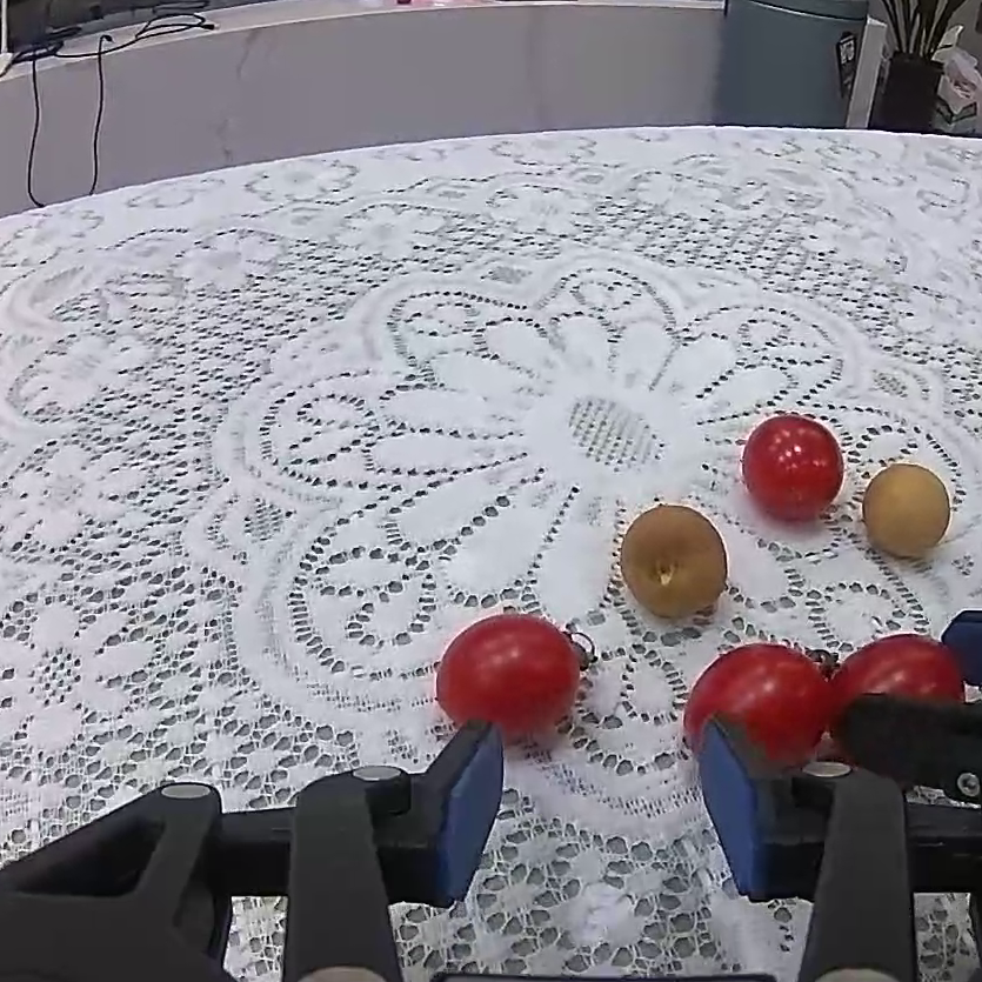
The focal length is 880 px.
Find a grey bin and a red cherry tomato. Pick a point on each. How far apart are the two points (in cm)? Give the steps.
Grey bin: pixel (790, 25), depth ≈ 128.7 cm
Red cherry tomato: pixel (790, 466), depth ≈ 24.0 cm
Difference in the image plane ≈ 87.0 cm
Depth difference = 128.7 - 24.0 = 104.7 cm
Total distance = √(difference in the image plane² + depth difference²) = √(87.0² + 104.7²) = 136.1 cm
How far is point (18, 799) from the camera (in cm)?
16.4
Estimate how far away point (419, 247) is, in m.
0.365
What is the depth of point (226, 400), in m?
0.278
